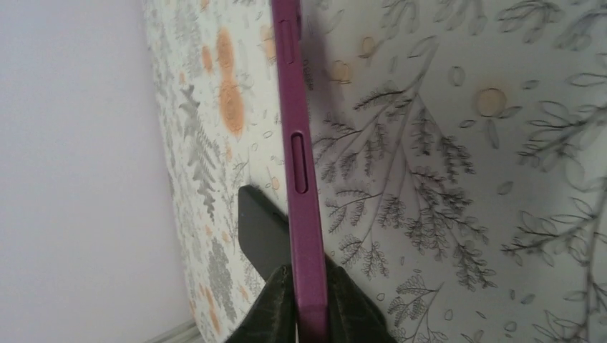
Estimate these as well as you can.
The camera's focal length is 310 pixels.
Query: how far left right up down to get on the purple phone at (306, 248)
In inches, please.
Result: left 0.0, then up 0.8
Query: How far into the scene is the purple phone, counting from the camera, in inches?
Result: 3.0
